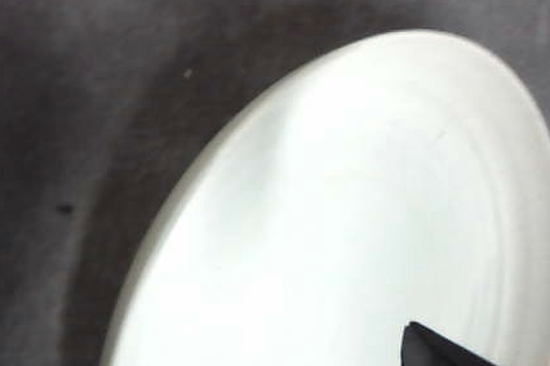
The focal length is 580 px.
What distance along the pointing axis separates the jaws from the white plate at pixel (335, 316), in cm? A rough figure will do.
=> around 7 cm
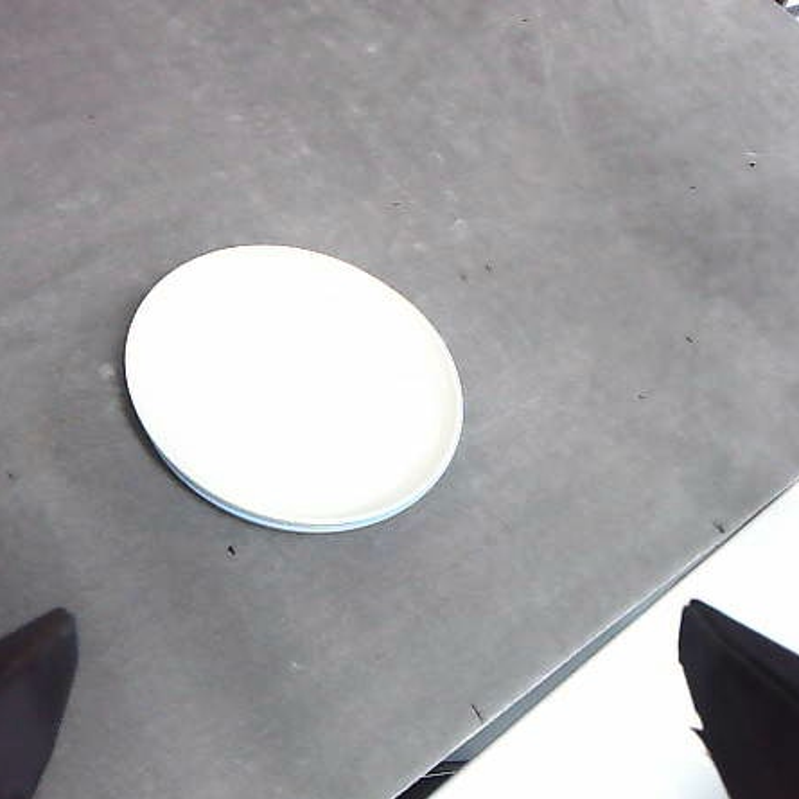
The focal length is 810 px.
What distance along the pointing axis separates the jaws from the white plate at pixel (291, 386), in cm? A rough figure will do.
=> around 38 cm
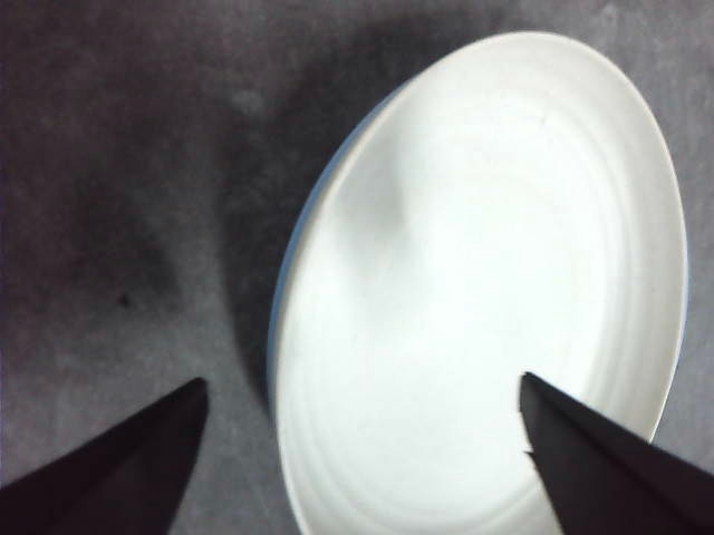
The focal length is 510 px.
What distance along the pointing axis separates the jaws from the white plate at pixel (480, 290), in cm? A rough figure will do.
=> around 8 cm
